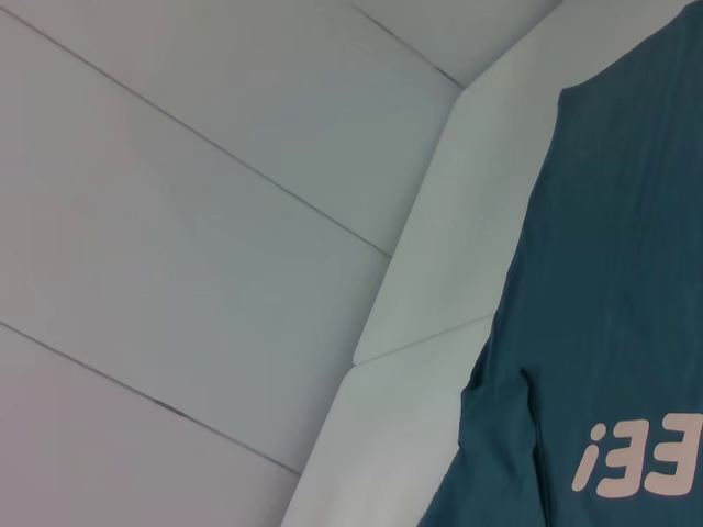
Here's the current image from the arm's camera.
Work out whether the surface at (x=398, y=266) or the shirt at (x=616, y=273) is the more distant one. That's the surface at (x=398, y=266).
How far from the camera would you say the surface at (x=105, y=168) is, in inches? The depth is 38.3 in.
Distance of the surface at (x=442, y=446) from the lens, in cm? Estimated at 65.2 cm.
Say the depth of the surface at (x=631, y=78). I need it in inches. Maybe 27.6 in.
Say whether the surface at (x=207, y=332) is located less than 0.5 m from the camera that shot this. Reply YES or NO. NO
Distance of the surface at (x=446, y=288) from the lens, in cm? 85.1 cm from the camera.
